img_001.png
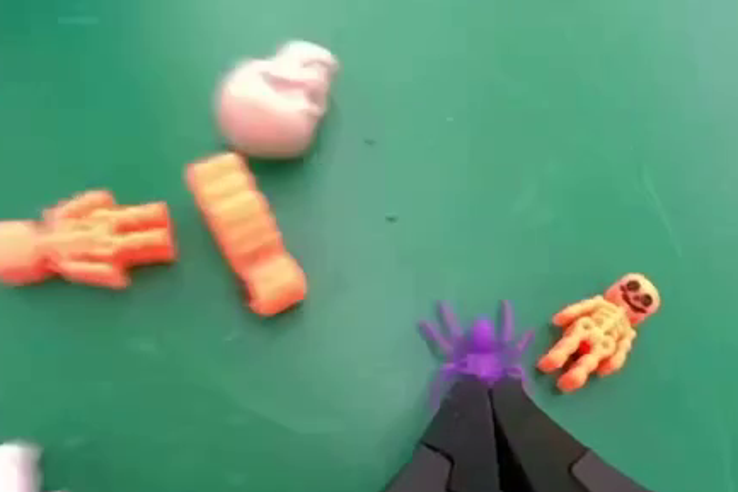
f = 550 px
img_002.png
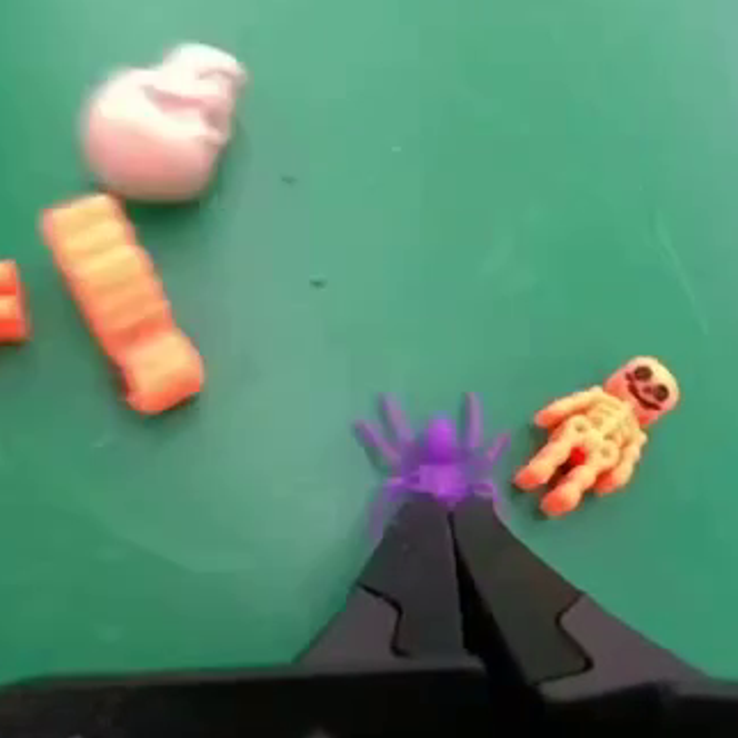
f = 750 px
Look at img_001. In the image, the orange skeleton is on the right.
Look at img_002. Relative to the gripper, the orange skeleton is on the right.
